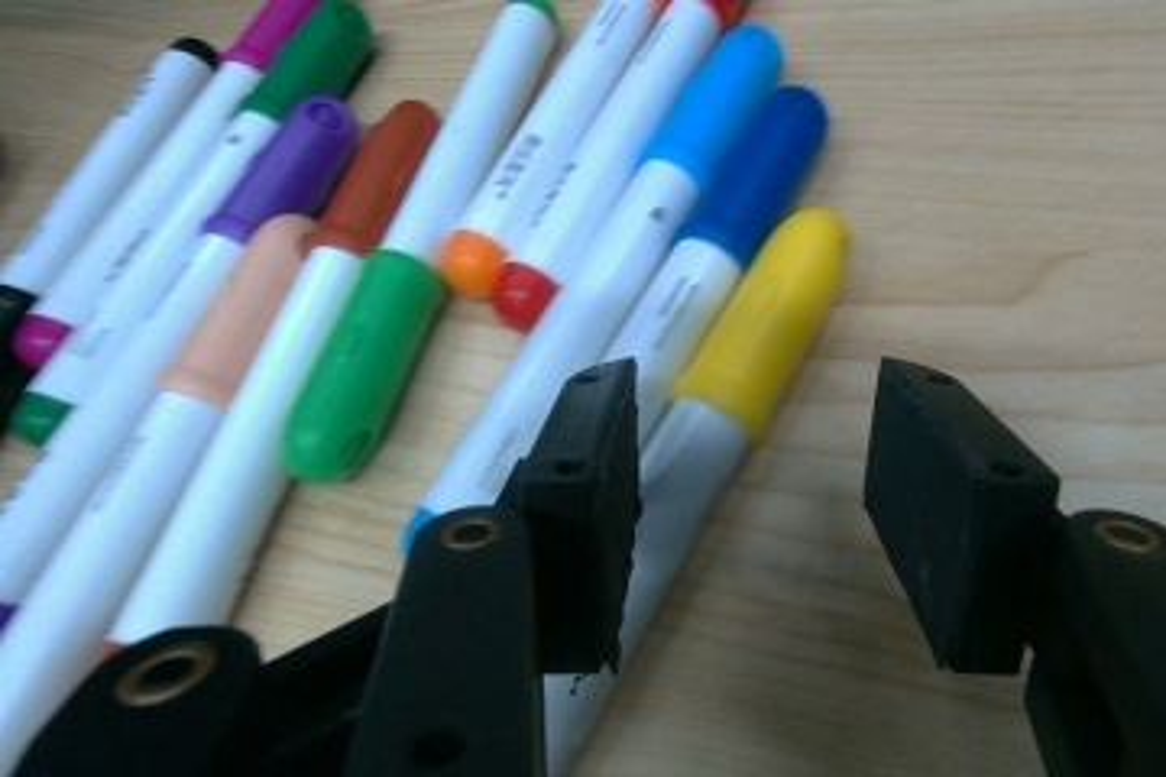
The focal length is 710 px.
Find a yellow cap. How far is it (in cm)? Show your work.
Location: (746, 364)
Endpoints: (735, 293), (813, 339)
Apparent span = √((813 - 735)² + (339 - 293)²) = 91 px
Actual span ≈ 1.6 cm
Distance = focal length × actual span / apparent span = 710 × 1.6 / 91 = 12.5 cm
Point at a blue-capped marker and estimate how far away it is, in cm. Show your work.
Location: (765, 166)
Endpoints: (678, 237), (739, 274)
Apparent span = √((739 - 678)² + (274 - 237)²) = 71 px
Actual span ≈ 1.4 cm
Distance = focal length × actual span / apparent span = 710 × 1.4 / 71 = 14.0 cm
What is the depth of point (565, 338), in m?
0.129
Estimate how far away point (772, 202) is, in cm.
13.9
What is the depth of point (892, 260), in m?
0.142
